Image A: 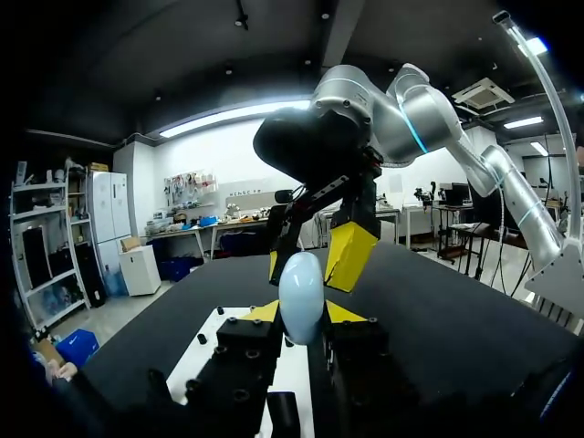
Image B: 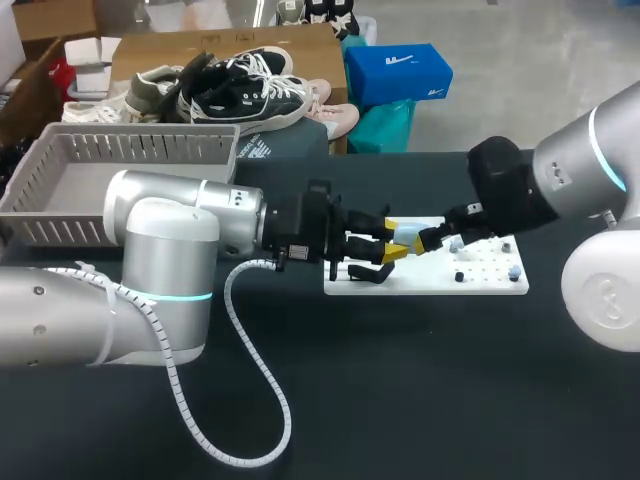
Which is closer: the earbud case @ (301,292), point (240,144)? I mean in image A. earbud case @ (301,292)
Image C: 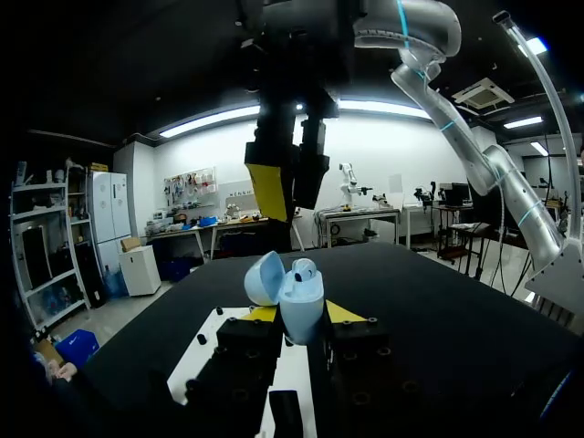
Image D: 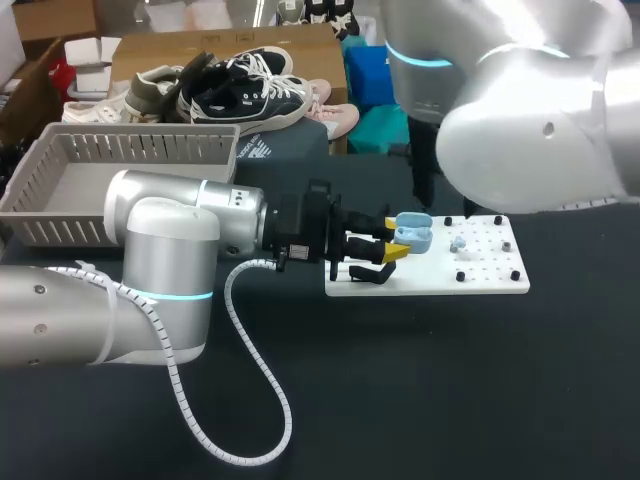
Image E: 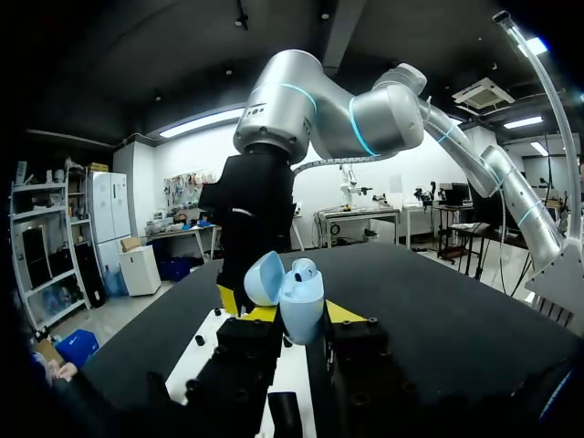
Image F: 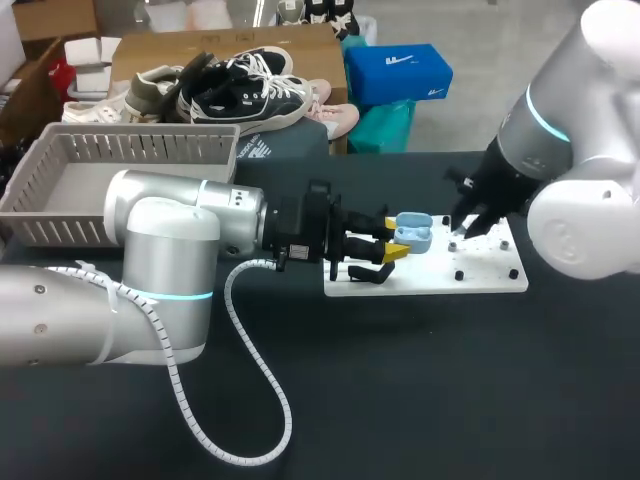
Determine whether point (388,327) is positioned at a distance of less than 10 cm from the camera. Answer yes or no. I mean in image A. no
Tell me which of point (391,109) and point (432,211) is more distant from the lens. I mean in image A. point (432,211)
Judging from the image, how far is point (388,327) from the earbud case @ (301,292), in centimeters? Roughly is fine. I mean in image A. 20
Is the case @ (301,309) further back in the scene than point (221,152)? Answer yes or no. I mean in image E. no
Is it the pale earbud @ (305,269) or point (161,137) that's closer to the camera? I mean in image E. pale earbud @ (305,269)
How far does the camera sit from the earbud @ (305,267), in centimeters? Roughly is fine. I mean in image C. 12
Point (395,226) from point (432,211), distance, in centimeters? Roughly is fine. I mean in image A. 130
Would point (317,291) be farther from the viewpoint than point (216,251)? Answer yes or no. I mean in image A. no
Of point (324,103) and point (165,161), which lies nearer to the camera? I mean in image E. point (324,103)
